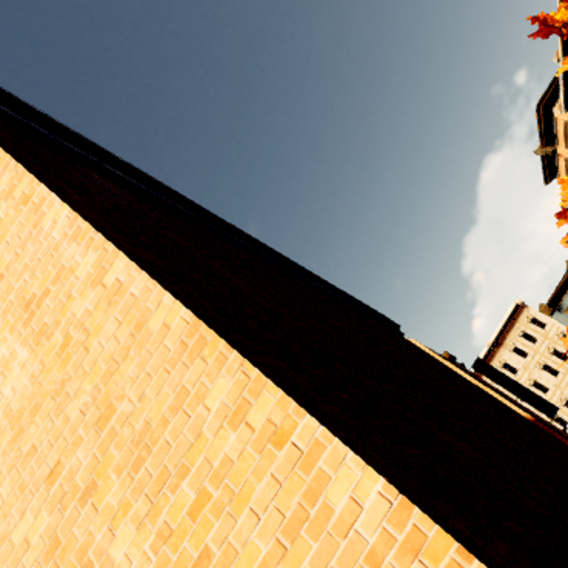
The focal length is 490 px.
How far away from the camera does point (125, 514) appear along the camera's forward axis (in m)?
2.18

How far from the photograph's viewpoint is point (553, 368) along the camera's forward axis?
42.4m

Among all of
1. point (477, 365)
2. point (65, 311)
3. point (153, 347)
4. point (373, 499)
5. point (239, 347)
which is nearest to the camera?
point (373, 499)

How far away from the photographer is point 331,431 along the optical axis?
71.6 inches

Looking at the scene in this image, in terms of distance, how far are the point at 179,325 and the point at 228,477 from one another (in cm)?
70

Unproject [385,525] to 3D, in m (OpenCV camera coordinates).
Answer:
(0.34, 0.79, 1.62)

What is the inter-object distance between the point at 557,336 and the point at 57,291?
48075 mm

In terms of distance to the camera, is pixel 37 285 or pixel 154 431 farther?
pixel 37 285

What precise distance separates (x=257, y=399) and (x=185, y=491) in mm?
472

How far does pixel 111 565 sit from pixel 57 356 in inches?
40.7

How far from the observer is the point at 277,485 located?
186cm

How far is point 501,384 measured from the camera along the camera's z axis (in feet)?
90.6

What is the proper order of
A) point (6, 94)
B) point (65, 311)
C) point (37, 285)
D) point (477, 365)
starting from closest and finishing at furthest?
point (65, 311)
point (37, 285)
point (6, 94)
point (477, 365)

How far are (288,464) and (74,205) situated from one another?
6.97 ft

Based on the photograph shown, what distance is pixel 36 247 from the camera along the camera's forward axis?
3.02 meters

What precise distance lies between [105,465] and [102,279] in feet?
2.97

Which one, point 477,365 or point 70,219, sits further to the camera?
point 477,365

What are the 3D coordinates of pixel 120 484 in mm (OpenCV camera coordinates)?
(-678, 848, 2237)

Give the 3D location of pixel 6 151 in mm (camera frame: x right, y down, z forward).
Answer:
(-1858, -912, 3549)

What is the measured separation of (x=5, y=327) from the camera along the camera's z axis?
9.70 ft

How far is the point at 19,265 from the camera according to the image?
10.0 ft

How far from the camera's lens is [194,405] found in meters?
2.14

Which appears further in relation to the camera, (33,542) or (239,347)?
(33,542)
